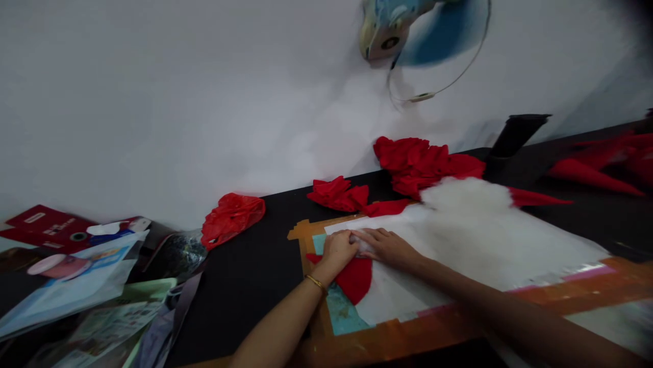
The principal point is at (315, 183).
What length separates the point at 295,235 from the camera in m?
0.497

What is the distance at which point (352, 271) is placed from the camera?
34.8 centimetres

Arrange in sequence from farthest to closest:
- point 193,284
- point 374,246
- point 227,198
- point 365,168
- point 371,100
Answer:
point 365,168
point 227,198
point 371,100
point 193,284
point 374,246

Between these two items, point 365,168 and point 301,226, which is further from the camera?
point 365,168

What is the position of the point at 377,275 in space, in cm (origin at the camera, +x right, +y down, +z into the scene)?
(13.9, 27.3, 35.9)

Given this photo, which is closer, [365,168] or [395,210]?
[395,210]

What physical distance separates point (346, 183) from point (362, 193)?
0.081 metres

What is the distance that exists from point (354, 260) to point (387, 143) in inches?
19.55

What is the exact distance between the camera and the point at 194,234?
76.4cm

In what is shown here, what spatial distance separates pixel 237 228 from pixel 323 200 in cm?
32.0

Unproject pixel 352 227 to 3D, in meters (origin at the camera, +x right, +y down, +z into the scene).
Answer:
(0.109, 0.169, 0.470)

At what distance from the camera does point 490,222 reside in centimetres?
35.8

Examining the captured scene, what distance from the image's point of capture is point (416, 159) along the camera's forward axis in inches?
21.14

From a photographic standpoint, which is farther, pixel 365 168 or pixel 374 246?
pixel 365 168

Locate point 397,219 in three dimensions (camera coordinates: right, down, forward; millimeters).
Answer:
(238, 138, 466)

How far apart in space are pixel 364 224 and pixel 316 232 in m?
0.149

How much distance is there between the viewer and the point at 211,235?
54.5 centimetres

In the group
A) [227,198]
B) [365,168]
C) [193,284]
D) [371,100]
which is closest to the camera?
[193,284]

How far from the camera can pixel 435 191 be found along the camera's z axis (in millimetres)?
441

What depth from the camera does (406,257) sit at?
1.079 feet

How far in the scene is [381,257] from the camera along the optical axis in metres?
0.361

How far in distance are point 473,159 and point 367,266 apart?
59.3 centimetres

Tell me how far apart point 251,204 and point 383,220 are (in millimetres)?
463
